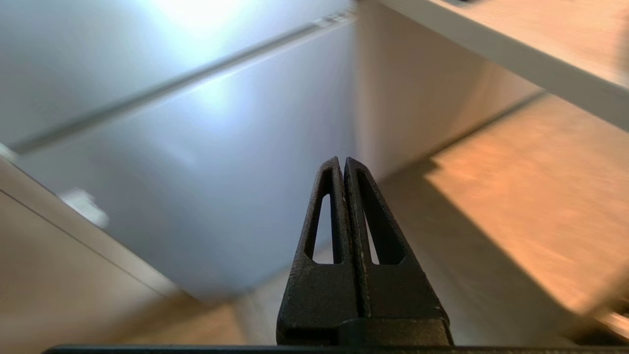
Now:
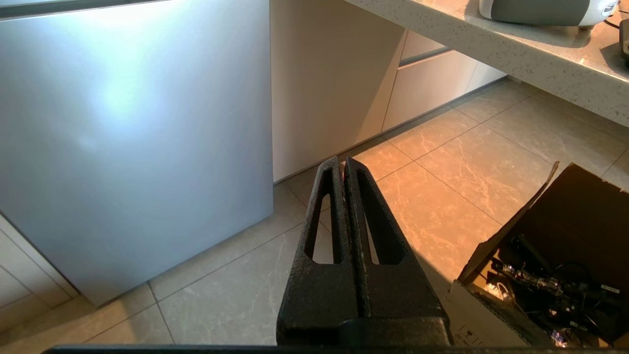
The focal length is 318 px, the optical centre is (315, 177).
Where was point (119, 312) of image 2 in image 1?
[229, 315]
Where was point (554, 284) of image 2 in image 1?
out of view
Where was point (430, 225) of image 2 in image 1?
[540, 235]
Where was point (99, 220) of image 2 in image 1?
[206, 249]
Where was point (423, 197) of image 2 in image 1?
[532, 199]
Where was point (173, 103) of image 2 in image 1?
[261, 146]
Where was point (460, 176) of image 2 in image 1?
[581, 171]
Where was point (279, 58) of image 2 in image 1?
[364, 74]
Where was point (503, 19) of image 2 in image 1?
out of view
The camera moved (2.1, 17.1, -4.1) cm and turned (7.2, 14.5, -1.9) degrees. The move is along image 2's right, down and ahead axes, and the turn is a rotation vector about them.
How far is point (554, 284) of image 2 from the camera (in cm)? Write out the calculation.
Match in image 1: out of view, so can't triangulate
Depth ≈ 94.9 cm
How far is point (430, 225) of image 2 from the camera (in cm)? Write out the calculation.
Match in image 1: (540, 235)
Lens distortion: small
Without the rotation = (540, 235) rotated by (-7.2, -14.5, 1.9) degrees = (438, 273)
Disparity in y = 273 - 225 = 48 px
Pixels from centre = 273 - 177 = 96 px
Depth = (focal length * move down - pixels from centre * move ahead) / disparity = (318 * 17.1 - 96 * (-4.1)) / 48 = (5437.8 - (-393.6)) / 48 = 5831.4 / 48 = 121.5 cm
